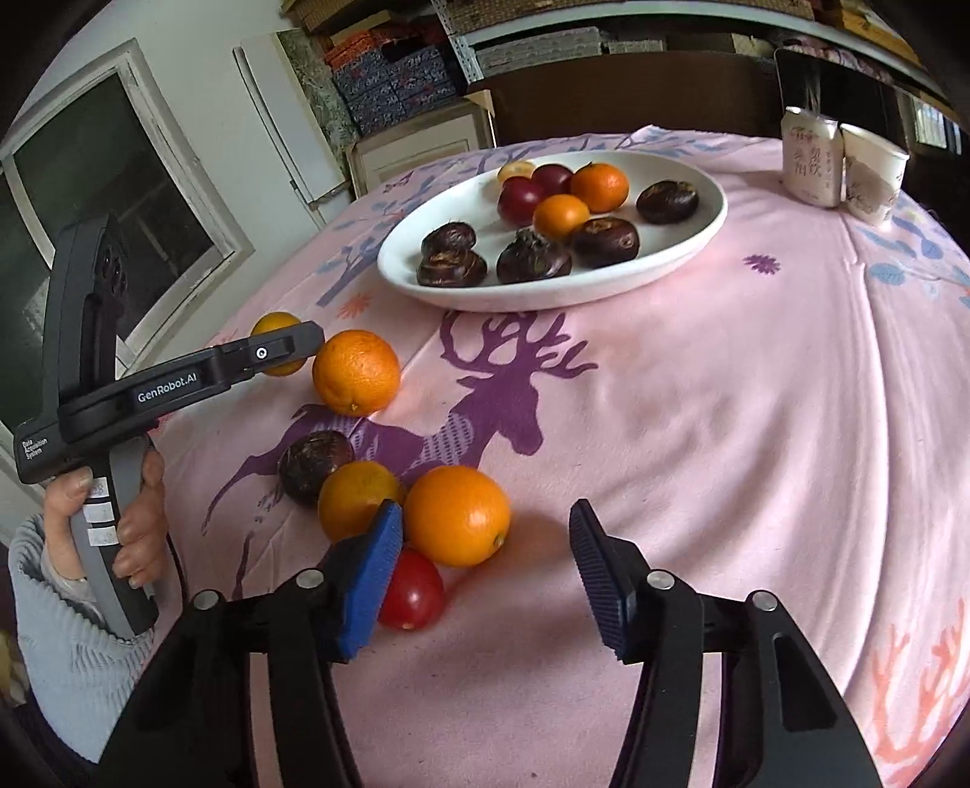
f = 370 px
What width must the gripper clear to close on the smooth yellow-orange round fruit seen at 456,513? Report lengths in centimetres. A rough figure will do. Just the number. 4
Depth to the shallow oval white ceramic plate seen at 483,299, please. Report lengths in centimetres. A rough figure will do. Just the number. 18
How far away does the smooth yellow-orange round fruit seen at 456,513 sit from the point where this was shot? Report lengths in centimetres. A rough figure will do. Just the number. 11
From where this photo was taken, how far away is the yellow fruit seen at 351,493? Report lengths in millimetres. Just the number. 130
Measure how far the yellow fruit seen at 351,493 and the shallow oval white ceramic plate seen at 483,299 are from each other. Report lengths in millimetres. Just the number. 108
